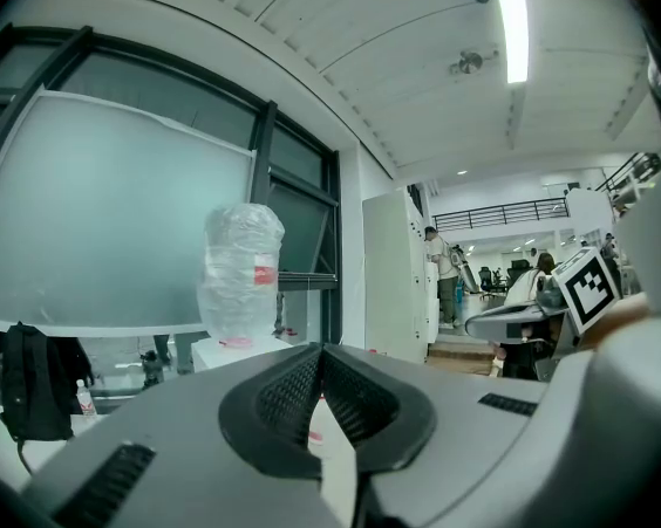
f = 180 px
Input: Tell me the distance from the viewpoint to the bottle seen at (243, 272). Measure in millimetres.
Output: I'd say 485mm.
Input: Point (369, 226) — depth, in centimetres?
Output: Approximately 162.6cm.
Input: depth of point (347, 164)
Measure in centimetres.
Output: 185.5cm or so.
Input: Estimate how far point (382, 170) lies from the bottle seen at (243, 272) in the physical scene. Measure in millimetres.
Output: About 2622mm.
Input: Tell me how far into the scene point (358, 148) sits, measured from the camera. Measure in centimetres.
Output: I'd estimate 179.5cm.
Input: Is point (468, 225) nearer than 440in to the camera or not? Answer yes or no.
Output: Yes.
